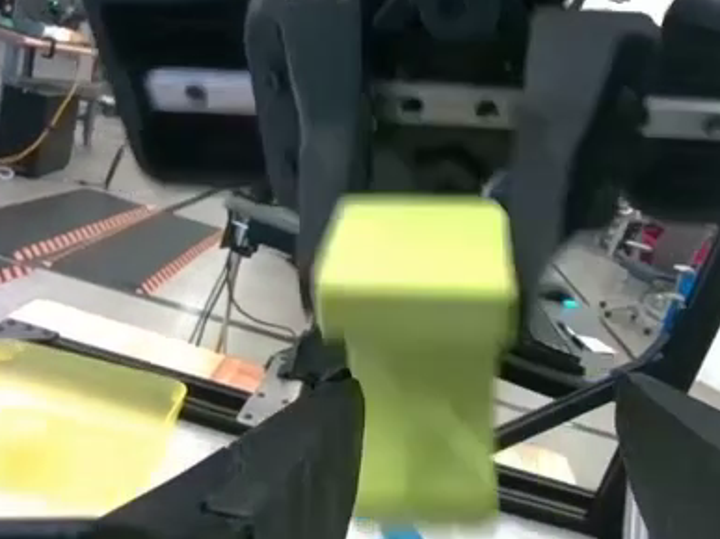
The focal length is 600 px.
Order the spot at (257, 506) and the spot at (222, 393) by distance to the camera: which is closest?
spot at (257, 506)

how far apart the spot at (419, 240) and the spot at (222, 393)
I need it in millimeters. Number only.
674

Find the distance between the spot at (45, 196) and the camera. I need it in millimeters. Number only.
3702

depth of the spot at (570, 32)
I need it in millimeters. Number only.
127

